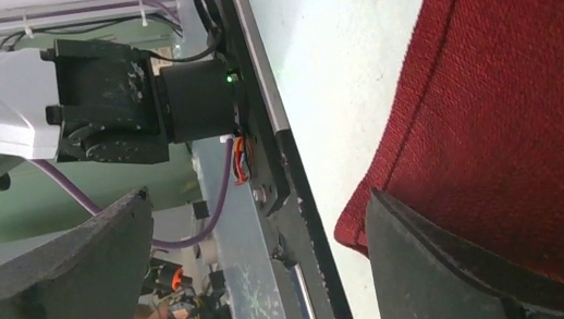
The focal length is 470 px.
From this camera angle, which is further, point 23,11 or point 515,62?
point 23,11

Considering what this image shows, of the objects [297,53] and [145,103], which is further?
[145,103]

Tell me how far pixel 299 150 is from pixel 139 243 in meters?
0.179

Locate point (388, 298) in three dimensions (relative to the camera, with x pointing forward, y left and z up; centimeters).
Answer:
(12.3, -2.7, -3.6)

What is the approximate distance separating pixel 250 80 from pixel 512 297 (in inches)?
11.79

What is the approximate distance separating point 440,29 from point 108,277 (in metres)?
0.100

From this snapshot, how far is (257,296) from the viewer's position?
1.714 ft

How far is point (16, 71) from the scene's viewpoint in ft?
0.959

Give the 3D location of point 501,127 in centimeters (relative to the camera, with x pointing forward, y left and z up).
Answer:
(11.2, -5.1, 0.8)

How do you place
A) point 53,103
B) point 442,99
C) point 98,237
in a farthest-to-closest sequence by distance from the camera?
point 53,103
point 442,99
point 98,237

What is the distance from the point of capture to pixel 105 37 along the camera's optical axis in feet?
2.305

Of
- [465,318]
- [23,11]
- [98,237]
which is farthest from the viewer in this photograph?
[23,11]

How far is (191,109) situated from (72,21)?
1.365 feet

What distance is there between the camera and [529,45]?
99 millimetres

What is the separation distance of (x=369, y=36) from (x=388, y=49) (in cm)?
1.4

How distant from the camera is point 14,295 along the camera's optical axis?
0.224 feet

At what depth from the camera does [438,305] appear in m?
0.090

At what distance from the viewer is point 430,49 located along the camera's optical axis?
126 millimetres

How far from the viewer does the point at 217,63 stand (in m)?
0.365

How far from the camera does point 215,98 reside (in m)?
0.356

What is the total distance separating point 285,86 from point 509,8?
0.674 feet

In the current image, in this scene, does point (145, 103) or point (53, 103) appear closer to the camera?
point (53, 103)

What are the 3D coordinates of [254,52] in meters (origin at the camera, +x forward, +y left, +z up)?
(0.350, 0.021, 0.080)
